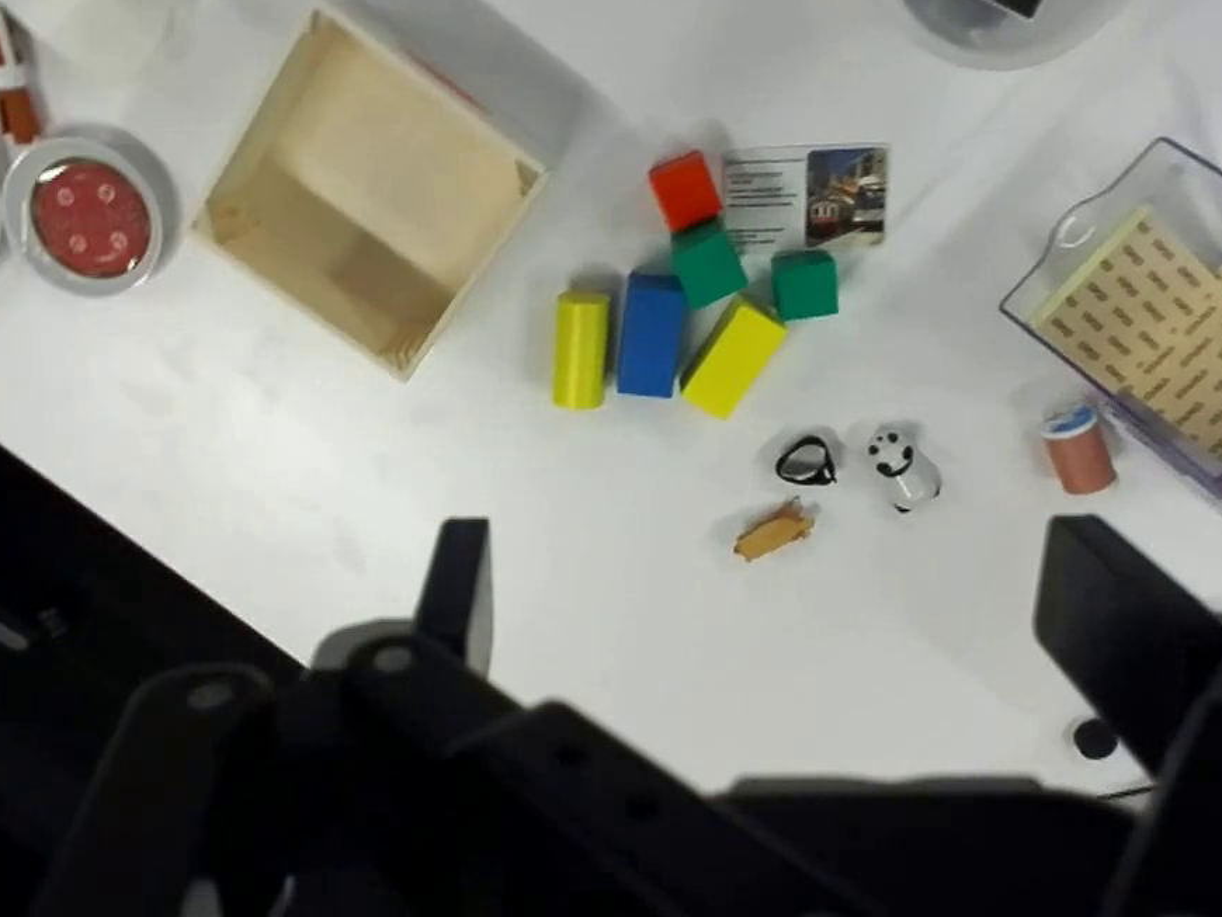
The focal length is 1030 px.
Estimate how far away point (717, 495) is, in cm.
60.3
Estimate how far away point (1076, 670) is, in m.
0.15
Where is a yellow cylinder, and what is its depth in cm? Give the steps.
Position in the image: (580, 351)
Edges: (577, 409), (584, 292)
Size in pixels = √((584 - 577)² + (409 - 292)²) = 117 px
True size ≈ 6.4 cm
Depth = focal length · true size / size in pixels = 1030 · 6.4 / 117 = 56.3 cm
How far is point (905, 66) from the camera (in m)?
0.51
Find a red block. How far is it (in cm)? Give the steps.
Position in the image: (686, 193)
Edges: (671, 156), (698, 224)
Size in pixels = √((698 - 671)² + (224 - 156)²) = 73 px
True size ≈ 3.6 cm
Depth = focal length · true size / size in pixels = 1030 · 3.6 / 73 = 50.8 cm
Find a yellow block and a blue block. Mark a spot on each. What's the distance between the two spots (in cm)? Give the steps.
Yellow block: pixel (733, 358), depth ≈ 54.1 cm
Blue block: pixel (652, 334), depth ≈ 53.7 cm
Difference in the image plane ≈ 4.5 cm
Depth difference = 54.1 - 53.7 = 0.4 cm
Total distance = √(difference in the image plane² + depth difference²) = √(4.5² + 0.4²) = 4.5 cm
